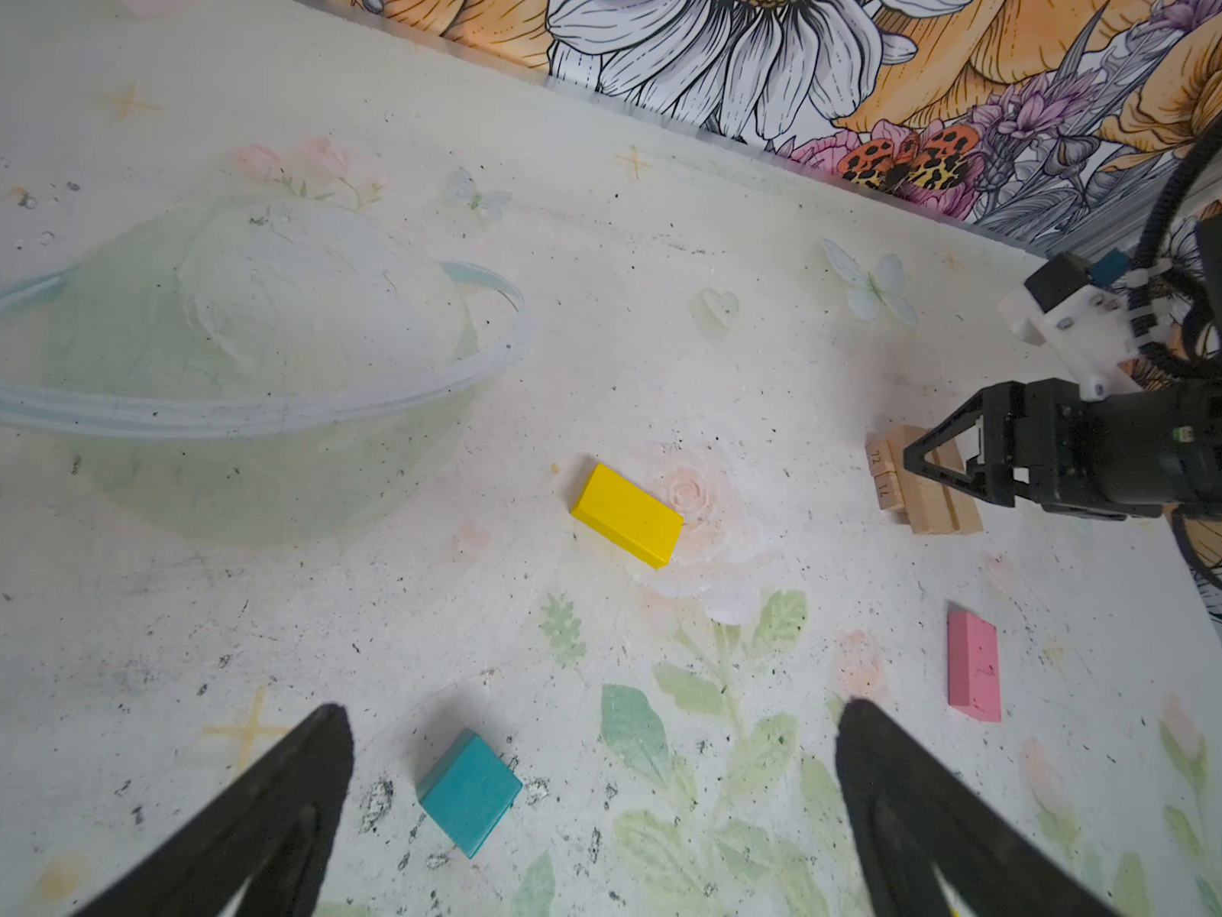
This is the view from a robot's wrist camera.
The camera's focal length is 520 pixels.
If the camera were focused on the teal block near (471, 788), would switching to the pink bar mean focusing nearer?
Answer:
No.
Would the claim 'the pink bar sits to the left of the teal block near (471, 788) from the camera's view' be a mistake?
Answer:
Yes.
In the OpenGL convention, where the camera looks down the negative z axis, which object has the more negative z value, the teal block near (471, 788) or the pink bar?
Answer:
The pink bar.
If a tracker's offset is estimated x minus true x (rightward positive), and it put the estimate on the pink bar when the truth was the yellow cube near (619, 507), is the offset positive or negative?
Answer:
Positive.
